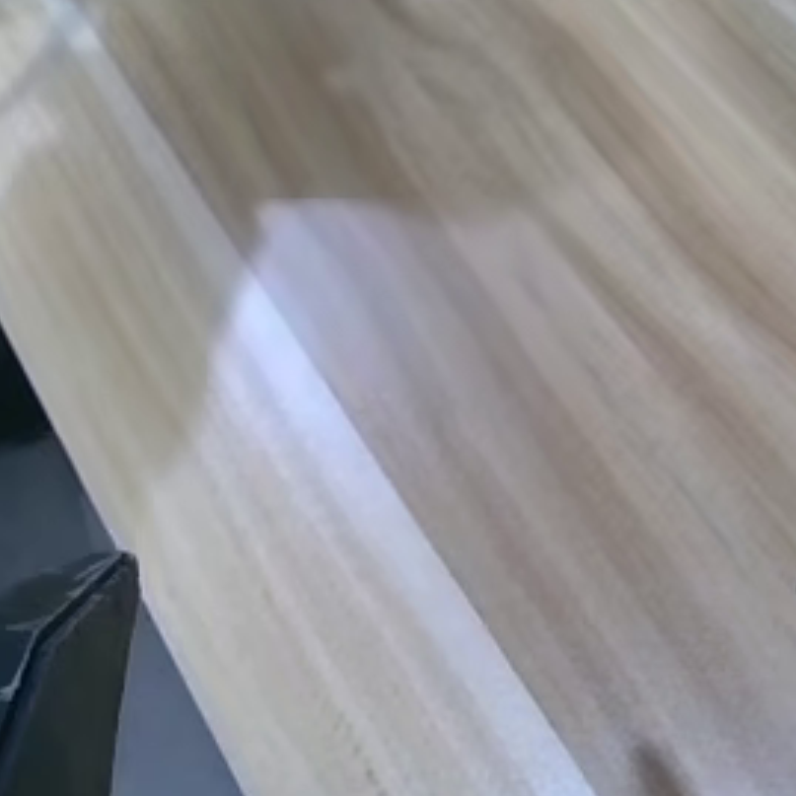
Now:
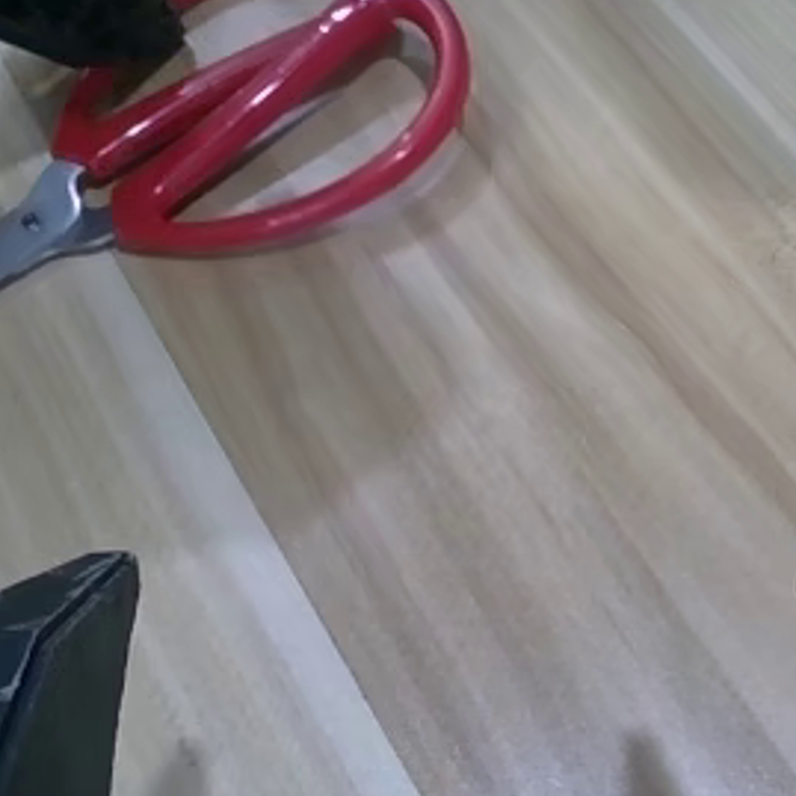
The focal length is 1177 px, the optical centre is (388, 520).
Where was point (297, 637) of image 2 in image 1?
[479, 663]
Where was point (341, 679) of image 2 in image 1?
[527, 703]
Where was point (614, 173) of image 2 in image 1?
[760, 190]
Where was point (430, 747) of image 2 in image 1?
[621, 769]
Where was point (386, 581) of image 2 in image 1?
[563, 605]
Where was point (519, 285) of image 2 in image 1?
[673, 305]
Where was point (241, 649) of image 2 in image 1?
[423, 676]
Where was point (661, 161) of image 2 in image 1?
out of view
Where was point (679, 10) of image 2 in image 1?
out of view
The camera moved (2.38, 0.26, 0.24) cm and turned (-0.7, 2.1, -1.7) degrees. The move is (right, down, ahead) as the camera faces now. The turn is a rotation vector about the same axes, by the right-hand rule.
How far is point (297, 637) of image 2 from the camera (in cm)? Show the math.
In image 1: (479, 663)
Lens distortion: small
Without the rotation = (479, 663) rotated by (0.7, -2.1, 1.7) degrees = (432, 650)
Disparity in x = 432 - 297 = 135 px
Pixels from centre = 432 - 388 = 44 px
Depth = (focal length · move right - pixels from centre · move ahead) / disparity = (1177 · 2.38 - 44 · 0.24) / 135 = (2801.26 - 10.56) / 135 = 2790.7 / 135 = 20.7 cm
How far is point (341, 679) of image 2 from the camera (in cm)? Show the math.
In image 1: (527, 703)
Lens distortion: small
Without the rotation = (527, 703) rotated by (0.7, -2.1, 1.7) degrees = (478, 691)
Disparity in x = 478 - 341 = 137 px
Pixels from centre = 478 - 388 = 90 px
Depth = (focal length · move right - pixels from centre · move ahead) / disparity = (1177 · 2.38 - 90 · 0.24) / 137 = (2801.26 - 21.6) / 137 = 2779.66 / 137 = 20.3 cm
